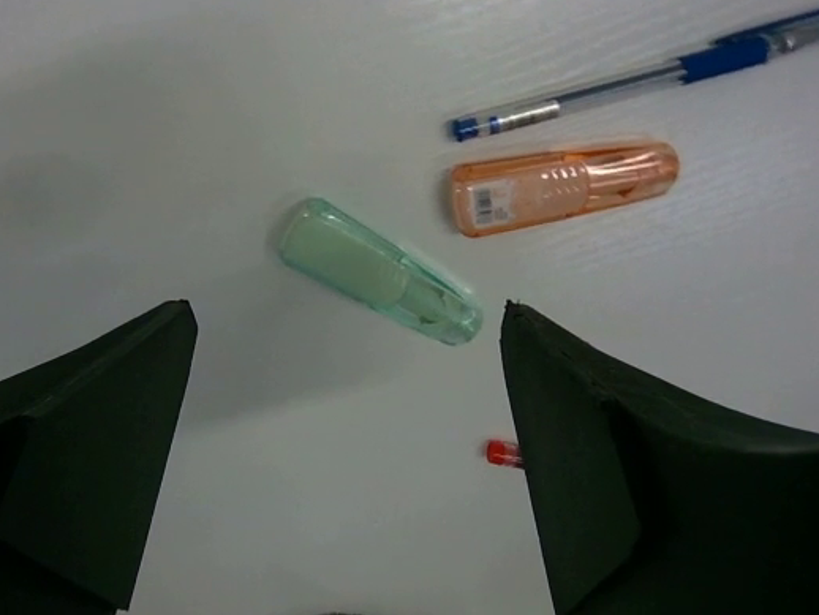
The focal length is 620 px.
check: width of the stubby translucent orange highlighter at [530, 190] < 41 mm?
Yes
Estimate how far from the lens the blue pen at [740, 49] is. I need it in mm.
215 mm
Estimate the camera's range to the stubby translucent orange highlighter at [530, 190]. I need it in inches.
8.7 in
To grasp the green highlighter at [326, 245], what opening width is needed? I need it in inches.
1.0 in
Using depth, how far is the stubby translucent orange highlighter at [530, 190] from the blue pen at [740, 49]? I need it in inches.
3.5 in
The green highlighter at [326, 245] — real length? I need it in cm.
8.8 cm
